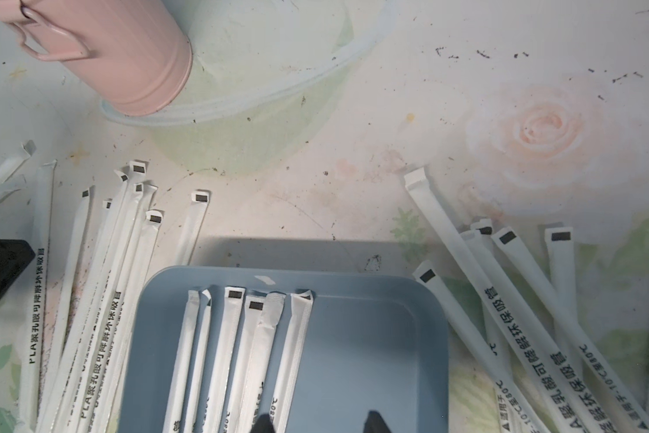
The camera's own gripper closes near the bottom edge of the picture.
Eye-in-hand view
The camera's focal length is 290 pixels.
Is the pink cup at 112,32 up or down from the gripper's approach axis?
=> Up.
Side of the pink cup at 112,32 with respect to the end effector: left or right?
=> Left.
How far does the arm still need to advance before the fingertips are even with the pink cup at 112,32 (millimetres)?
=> 185 millimetres.
